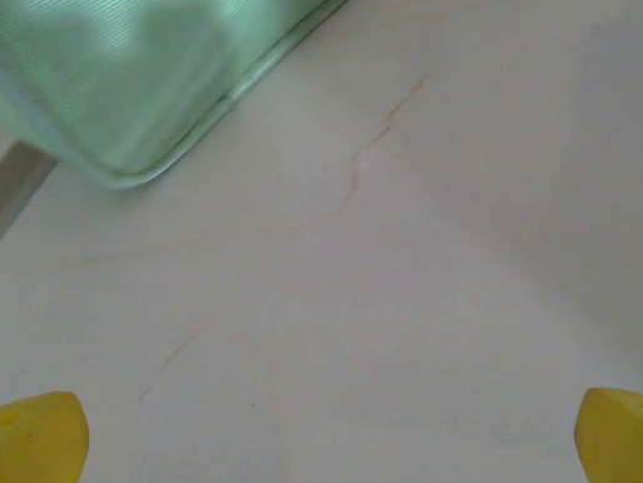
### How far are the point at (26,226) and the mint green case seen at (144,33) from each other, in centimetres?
Approximately 12 centimetres.

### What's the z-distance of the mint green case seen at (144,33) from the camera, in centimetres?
Approximately 21 centimetres.

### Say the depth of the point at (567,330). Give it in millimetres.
Approximately 165 millimetres.

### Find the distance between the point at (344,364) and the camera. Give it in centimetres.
Approximately 17 centimetres.

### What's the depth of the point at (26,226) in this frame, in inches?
Approximately 10 inches.

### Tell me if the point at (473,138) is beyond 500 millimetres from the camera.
No.

